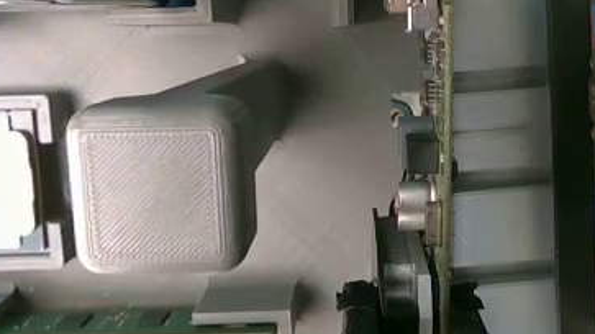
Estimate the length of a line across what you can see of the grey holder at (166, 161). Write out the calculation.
True size ≈ 3.0 cm
Opposite edges: (69, 167), (256, 167)
Apparent size = 256 − 69 = 187 px
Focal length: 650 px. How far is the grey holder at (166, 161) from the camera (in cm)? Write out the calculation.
Distance from the camera = focal length × true size ÷ apparent size = 650 × 3.0 ÷ 187 = 10.4 cm
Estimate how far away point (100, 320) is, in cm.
24.1
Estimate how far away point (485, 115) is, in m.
0.254
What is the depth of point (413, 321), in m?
0.133
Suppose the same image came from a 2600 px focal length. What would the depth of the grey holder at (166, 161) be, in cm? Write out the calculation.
Distance from the camera = focal length × true size ÷ apparent size = 2600 × 3.0 ÷ 187 = 41.7 cm
